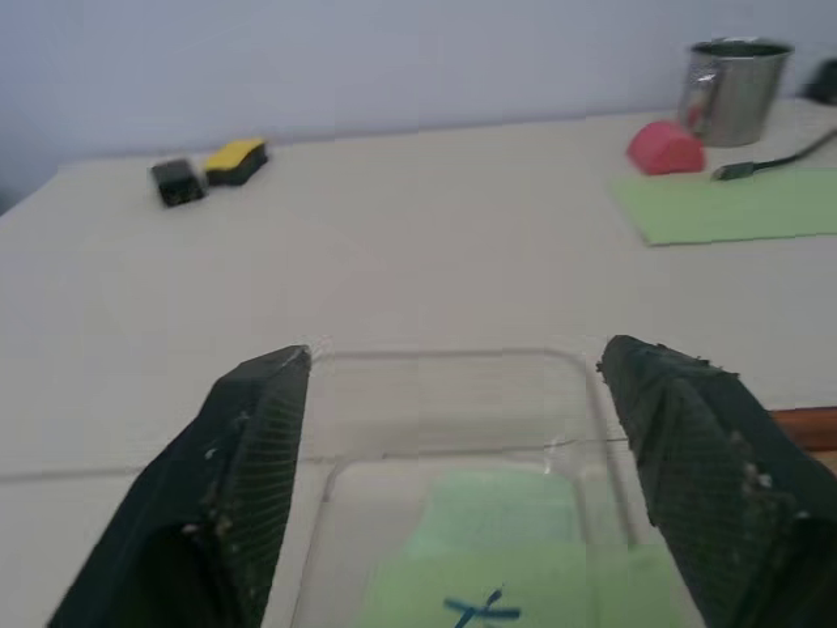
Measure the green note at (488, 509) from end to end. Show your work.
True span ≈ 5.5 cm
Edges: (424, 516), (574, 501)
Span in the image = sqrt((574 - 424)^2 + (516 - 501)^2) = 151 px
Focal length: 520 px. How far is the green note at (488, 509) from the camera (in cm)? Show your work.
Depth = focal length * true span / span in the image = 520 * 5.5 / 151 = 18.9 cm
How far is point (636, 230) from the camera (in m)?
0.349
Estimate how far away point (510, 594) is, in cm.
16.1
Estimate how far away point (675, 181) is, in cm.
41.0
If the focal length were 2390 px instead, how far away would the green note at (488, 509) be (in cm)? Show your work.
Depth = focal length * true span / span in the image = 2390 * 5.5 / 151 = 87.1 cm
